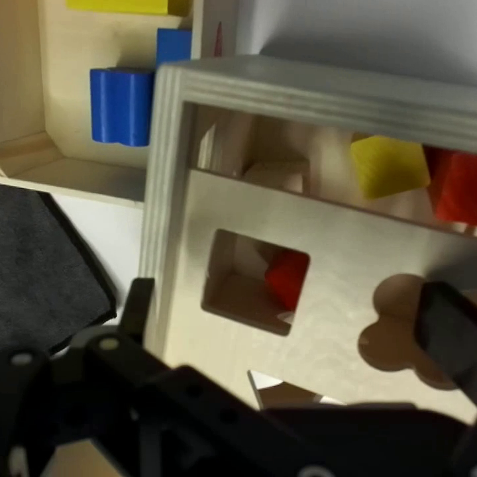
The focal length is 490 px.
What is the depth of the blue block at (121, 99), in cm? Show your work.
Actual size ≈ 4.1 cm
Opposite edges: (121, 68), (121, 144)
Apparent size = 144 - 68 = 76 px
Depth = focal length · actual size / apparent size = 490 · 4.1 / 76 = 26.4 cm
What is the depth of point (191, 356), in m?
0.193
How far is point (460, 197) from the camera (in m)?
0.209
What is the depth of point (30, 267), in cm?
38.3
